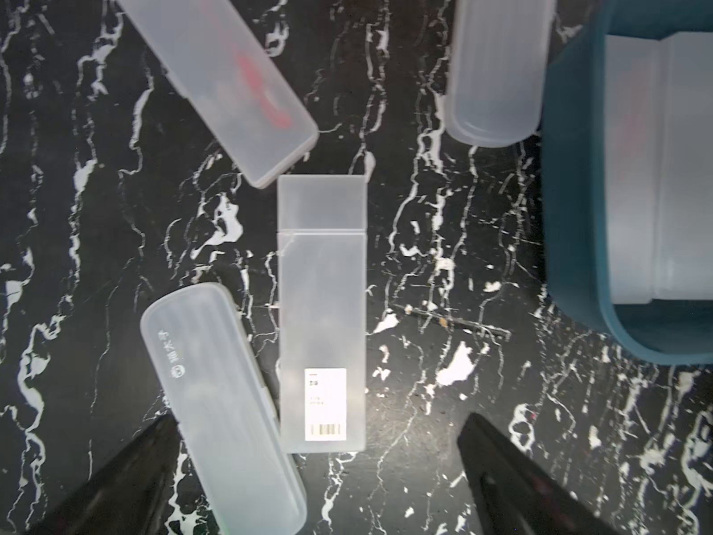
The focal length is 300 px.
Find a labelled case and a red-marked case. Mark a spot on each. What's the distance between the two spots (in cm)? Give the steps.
Labelled case: pixel (321, 314), depth ≈ 23.9 cm
Red-marked case: pixel (224, 83), depth ≈ 22.8 cm
Offset in the image plane ≈ 18.2 cm
Depth offset = 23.9 - 22.8 = 1.1 cm
Distance = sqrt(offset in the image plane^2 + depth offset^2) = sqrt(18.2^2 + 1.1^2) = 18.2 cm
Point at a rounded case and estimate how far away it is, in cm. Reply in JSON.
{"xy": [218, 403], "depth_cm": 24.8}
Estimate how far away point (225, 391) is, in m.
0.248
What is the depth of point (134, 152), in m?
0.250
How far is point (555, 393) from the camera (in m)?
0.269
